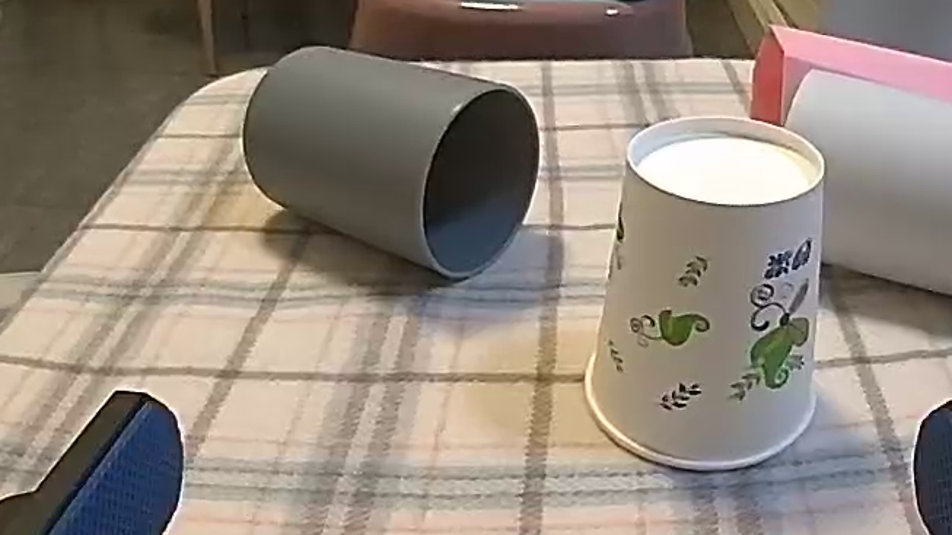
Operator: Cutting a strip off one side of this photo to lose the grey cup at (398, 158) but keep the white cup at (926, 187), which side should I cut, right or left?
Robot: left
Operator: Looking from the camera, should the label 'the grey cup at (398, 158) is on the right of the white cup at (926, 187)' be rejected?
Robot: yes
